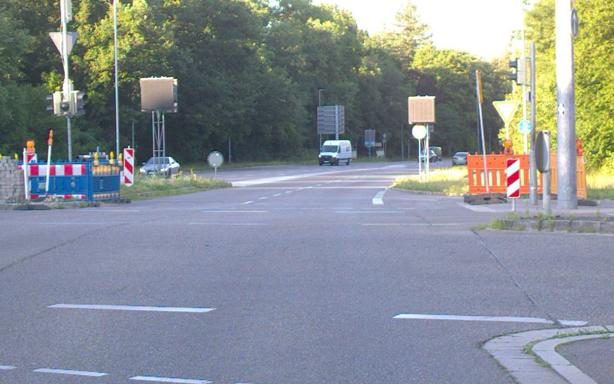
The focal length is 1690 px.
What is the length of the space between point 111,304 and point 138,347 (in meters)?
3.03

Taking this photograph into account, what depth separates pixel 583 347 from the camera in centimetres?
1172

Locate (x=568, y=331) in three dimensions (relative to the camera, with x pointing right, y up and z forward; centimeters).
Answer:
(193, -102, 1249)

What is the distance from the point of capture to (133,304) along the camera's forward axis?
14.7 metres

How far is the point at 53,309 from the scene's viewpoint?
14403mm

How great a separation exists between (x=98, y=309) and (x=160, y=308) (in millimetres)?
540

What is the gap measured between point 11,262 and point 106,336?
724 centimetres

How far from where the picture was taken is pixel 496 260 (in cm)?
1833

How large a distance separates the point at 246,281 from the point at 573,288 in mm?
3180

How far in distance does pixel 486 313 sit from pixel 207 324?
2279 millimetres

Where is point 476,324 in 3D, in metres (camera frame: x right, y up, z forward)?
(1.29, -1.00, 12.91)

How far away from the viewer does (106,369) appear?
1071 cm

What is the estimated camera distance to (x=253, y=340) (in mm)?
12147

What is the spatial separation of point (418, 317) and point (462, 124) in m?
59.7

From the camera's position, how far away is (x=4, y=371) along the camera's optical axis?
10579 mm

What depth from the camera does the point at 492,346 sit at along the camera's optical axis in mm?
11747

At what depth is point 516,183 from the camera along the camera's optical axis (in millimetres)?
32971

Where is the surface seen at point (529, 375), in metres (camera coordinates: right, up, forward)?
(1.38, -1.13, 10.46)
